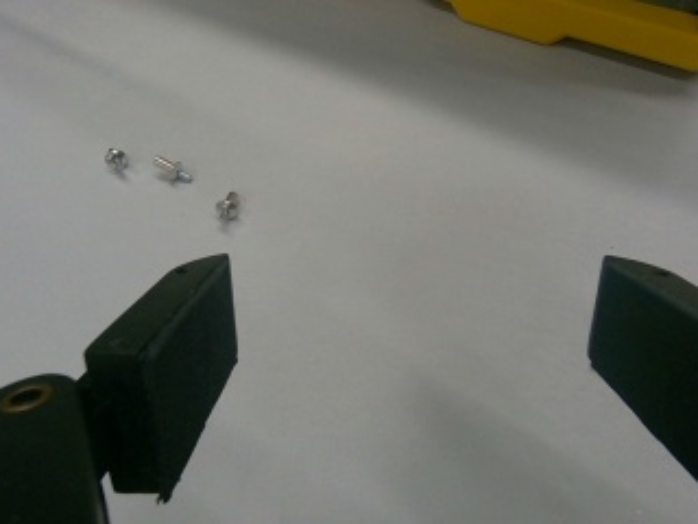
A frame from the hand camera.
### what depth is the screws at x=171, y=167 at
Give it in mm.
about 215 millimetres

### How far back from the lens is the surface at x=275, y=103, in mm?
about 238 millimetres

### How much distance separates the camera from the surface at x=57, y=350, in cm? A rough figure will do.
about 17 centimetres

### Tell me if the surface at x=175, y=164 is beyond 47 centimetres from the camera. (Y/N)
N

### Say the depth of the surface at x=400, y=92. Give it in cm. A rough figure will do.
about 23 centimetres

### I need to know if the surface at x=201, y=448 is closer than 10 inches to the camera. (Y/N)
Y

